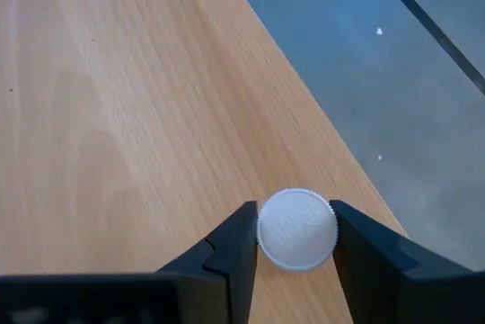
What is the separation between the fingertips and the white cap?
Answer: 1.6 centimetres
